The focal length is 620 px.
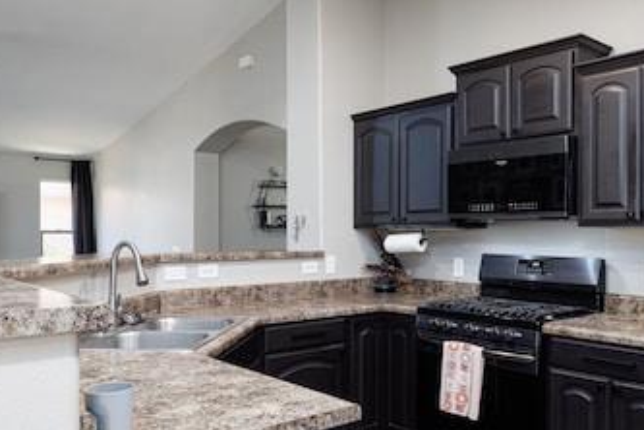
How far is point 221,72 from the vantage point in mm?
6024

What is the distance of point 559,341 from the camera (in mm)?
2607

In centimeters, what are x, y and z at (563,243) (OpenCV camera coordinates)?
(132, 15, 330)

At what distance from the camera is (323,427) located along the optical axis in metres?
1.23

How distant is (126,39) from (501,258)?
3897 mm

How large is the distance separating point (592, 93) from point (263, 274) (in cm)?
206

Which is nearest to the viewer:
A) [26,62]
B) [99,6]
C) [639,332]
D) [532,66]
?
[639,332]

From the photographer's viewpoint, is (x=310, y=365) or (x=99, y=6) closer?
(x=310, y=365)

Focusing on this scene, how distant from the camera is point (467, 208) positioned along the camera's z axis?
3343mm

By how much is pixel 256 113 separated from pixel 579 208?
3302 mm

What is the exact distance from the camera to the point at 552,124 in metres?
2.96

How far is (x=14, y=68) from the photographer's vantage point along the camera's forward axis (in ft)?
19.7

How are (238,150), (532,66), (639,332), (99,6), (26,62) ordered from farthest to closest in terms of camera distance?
(238,150) > (26,62) > (99,6) > (532,66) > (639,332)

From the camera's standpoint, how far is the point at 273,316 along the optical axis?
307cm

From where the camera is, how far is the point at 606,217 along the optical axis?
276cm

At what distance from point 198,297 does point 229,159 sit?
141 inches

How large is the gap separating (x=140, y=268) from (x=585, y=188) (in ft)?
6.58

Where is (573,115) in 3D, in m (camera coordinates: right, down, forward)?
(1.20, -0.47, 2.89)

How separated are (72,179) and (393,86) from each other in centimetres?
657

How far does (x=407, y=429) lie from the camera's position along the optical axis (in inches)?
133

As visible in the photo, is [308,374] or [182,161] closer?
[308,374]

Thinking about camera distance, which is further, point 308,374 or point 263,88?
point 263,88

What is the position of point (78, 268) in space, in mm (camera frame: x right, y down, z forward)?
(-984, 219, 2570)
